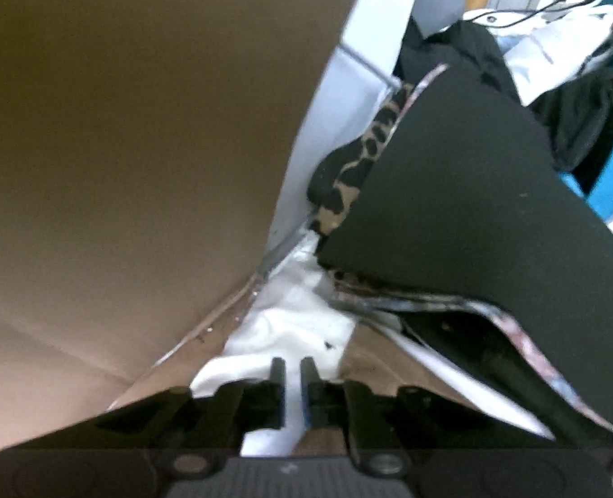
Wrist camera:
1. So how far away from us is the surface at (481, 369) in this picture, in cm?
The estimated depth of the surface at (481, 369) from the camera is 17.4 cm.
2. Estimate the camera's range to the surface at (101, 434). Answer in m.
From the lens, the surface at (101, 434) is about 0.059 m away.
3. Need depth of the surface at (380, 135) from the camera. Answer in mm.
The estimated depth of the surface at (380, 135) from the camera is 229 mm.
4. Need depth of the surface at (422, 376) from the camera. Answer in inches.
The depth of the surface at (422, 376) is 7.1 in.
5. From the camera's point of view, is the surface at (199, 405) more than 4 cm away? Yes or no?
yes
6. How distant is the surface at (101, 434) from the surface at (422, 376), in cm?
The surface at (422, 376) and the surface at (101, 434) are 17.0 cm apart.
